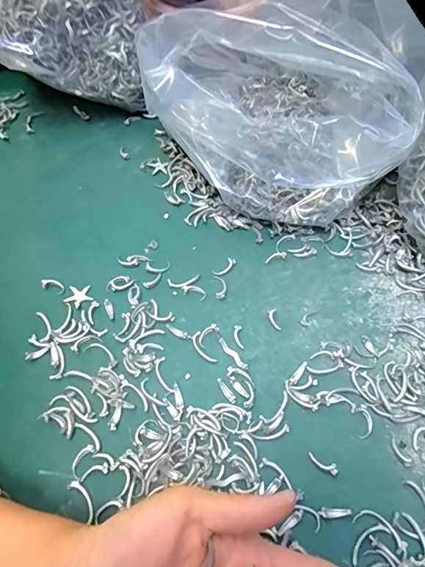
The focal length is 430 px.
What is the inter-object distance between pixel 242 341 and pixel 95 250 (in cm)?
16.9

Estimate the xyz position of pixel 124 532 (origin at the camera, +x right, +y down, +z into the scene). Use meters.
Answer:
(-0.041, 0.115, 0.201)

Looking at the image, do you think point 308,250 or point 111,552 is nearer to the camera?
point 111,552

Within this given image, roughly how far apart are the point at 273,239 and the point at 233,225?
0.134 feet

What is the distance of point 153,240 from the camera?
410mm

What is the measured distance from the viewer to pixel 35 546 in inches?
8.32

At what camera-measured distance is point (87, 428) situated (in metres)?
0.318

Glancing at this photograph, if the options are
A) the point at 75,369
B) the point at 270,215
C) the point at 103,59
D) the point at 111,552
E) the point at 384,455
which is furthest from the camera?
the point at 103,59

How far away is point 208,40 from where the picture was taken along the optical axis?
1.311 ft

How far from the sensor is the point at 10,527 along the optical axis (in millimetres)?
221

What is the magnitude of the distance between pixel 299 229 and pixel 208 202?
0.096 meters

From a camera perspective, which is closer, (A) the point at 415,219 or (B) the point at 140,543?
(B) the point at 140,543

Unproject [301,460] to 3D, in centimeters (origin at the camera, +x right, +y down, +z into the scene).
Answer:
(6.3, 12.5, 30.3)

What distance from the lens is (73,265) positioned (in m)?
0.398

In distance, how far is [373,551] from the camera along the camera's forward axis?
10.71 inches

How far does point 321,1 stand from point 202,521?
563 millimetres

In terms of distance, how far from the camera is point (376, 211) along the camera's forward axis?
0.416m

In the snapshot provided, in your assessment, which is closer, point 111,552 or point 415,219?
point 111,552

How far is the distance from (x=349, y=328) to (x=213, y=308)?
0.116 m

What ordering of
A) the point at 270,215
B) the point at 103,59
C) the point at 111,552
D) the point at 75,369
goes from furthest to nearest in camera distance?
1. the point at 103,59
2. the point at 270,215
3. the point at 75,369
4. the point at 111,552

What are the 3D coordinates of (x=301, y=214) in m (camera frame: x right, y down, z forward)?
(0.082, -0.064, 0.390)

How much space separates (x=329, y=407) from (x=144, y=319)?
16.4cm

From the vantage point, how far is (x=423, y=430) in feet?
1.024
